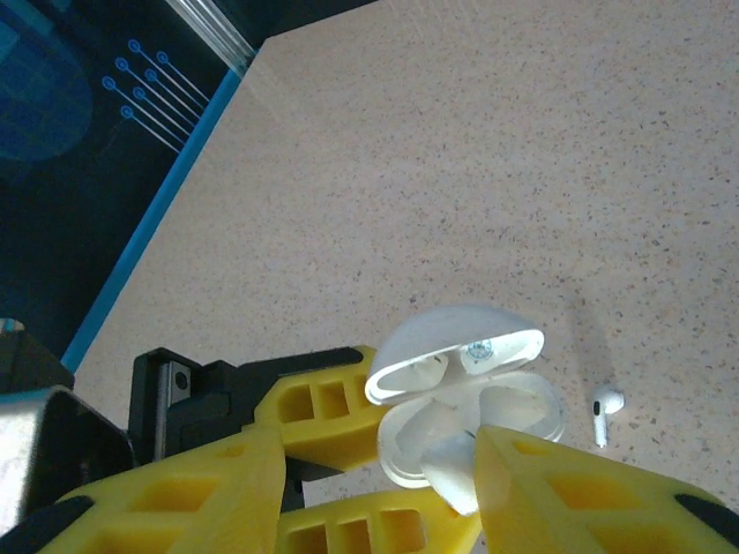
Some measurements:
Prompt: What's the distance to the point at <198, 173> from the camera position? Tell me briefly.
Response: Maybe 26 in.

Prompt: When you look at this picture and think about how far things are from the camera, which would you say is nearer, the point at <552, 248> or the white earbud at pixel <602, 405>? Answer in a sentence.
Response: It looks like the white earbud at pixel <602, 405> is nearer.

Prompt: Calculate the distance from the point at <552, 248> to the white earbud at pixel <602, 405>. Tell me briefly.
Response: approx 5 in

